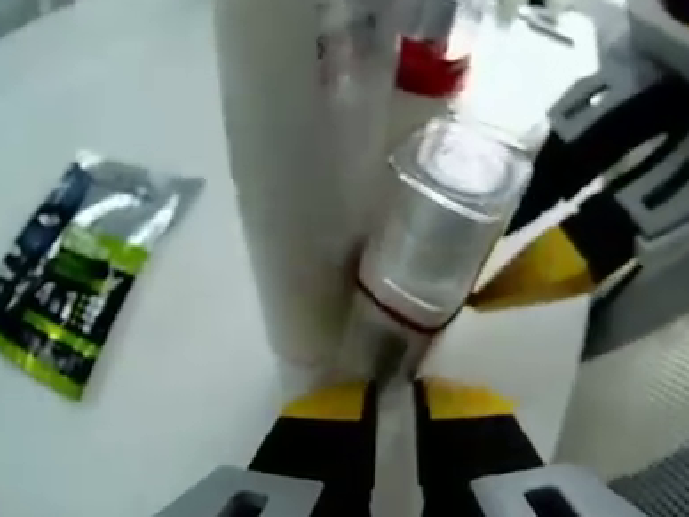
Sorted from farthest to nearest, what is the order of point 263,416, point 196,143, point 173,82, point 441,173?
point 173,82 → point 196,143 → point 263,416 → point 441,173

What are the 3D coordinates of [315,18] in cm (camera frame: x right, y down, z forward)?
(-0.5, -3.3, 4.5)

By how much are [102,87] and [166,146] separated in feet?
0.55

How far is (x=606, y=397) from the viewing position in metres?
0.17

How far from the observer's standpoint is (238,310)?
18.3 centimetres

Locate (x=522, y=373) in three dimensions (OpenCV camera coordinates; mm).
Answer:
(89, 61, 171)

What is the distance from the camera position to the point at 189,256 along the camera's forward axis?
199 millimetres

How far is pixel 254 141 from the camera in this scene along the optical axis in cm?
5.8

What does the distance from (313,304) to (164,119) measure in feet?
0.86

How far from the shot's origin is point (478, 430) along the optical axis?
0.08 m

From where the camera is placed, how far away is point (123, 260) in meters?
0.19

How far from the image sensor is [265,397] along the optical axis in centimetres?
15.7

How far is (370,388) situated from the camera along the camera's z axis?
109 mm

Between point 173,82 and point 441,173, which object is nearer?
point 441,173

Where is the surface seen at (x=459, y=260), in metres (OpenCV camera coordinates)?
(0.024, 0.001, 0.078)

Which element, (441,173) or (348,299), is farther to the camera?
(348,299)

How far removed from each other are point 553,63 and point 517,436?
2.109 feet

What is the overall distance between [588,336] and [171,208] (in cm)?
27.4

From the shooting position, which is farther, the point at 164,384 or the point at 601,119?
the point at 164,384

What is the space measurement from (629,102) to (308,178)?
0.13 m

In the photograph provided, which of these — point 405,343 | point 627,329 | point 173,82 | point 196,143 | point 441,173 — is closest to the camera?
point 441,173

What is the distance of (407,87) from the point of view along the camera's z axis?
0.09 m

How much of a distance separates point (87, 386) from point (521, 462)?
18.0 cm
